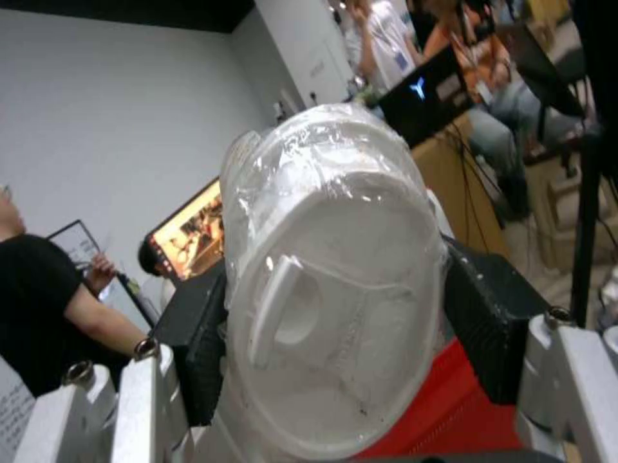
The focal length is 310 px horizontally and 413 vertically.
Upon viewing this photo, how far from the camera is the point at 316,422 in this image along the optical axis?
0.112 metres

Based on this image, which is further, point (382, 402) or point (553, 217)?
point (553, 217)

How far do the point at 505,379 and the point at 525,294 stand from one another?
0.021 m

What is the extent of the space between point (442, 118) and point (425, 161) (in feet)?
0.569

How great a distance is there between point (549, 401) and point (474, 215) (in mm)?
1608

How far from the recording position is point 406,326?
11.3cm

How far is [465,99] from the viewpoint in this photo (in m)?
1.409

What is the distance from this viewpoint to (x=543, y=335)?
0.277ft

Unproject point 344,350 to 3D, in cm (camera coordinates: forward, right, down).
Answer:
(11.1, 1.3, 3.1)

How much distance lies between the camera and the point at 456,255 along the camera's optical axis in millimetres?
115

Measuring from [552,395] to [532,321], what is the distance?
0.015m

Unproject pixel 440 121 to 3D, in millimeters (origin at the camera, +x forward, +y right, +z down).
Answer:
(1460, 621, -395)

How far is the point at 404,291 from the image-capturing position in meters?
0.112

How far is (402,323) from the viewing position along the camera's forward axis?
0.113m

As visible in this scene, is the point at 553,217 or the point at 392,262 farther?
the point at 553,217

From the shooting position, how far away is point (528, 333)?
8.7 centimetres
